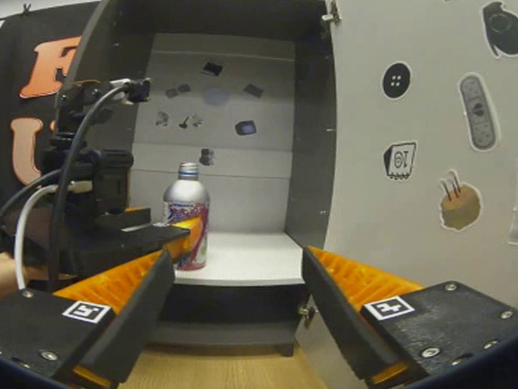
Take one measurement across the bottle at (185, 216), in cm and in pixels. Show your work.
Actual size ~ 6.5 cm
Endpoints: (164, 216), (208, 216)
Size in the image = 208 - 164 = 44 px
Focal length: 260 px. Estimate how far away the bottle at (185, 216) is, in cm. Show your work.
Distance = focal length * actual size / size in the image = 260 * 6.5 / 44 = 38.4 cm
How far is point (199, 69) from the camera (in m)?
0.643
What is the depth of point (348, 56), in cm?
31.3
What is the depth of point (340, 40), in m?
0.333
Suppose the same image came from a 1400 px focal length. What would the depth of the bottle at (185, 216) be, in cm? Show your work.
Distance = focal length * actual size / size in the image = 1400 * 6.5 / 44 = 206.8 cm
